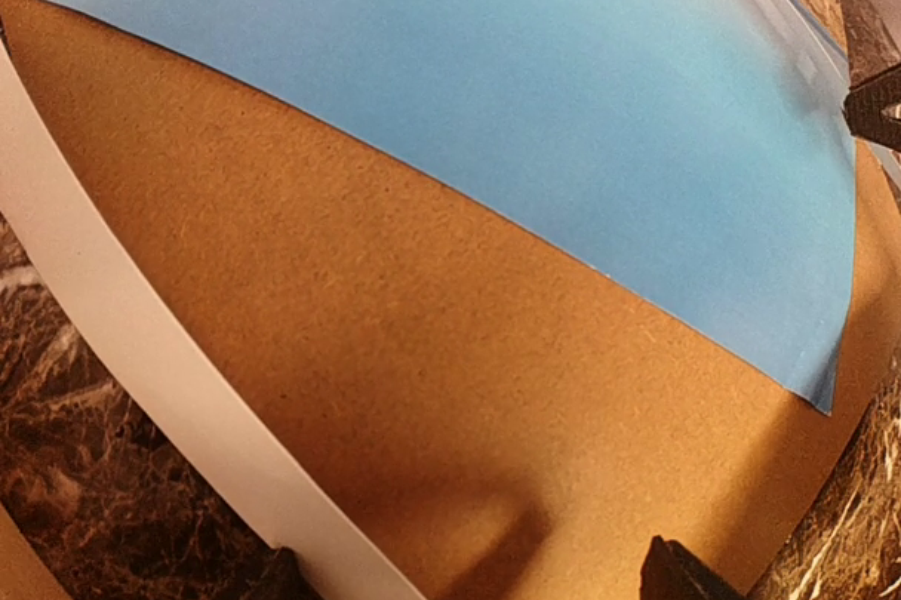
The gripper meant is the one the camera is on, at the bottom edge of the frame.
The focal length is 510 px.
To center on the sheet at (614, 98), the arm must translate right.
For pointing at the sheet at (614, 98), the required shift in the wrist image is up.
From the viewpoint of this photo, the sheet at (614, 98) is 13.6 cm away.
